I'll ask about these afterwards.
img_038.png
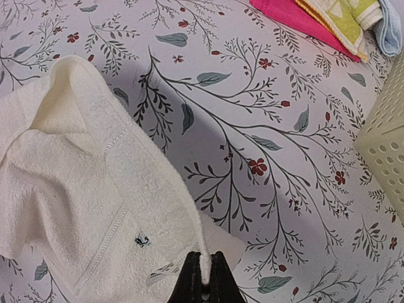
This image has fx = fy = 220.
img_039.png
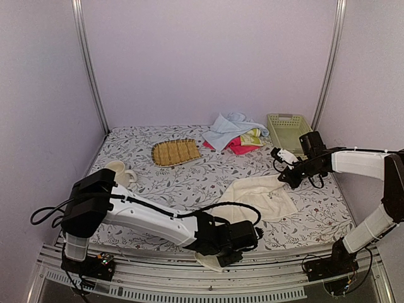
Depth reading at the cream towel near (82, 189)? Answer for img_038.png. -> 0.157 m
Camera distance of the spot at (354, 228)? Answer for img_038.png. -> 0.172 m
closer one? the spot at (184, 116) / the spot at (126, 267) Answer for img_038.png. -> the spot at (126, 267)
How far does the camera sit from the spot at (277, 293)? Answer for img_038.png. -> 0.156 m
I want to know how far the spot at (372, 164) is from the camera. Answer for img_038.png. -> 0.175 m
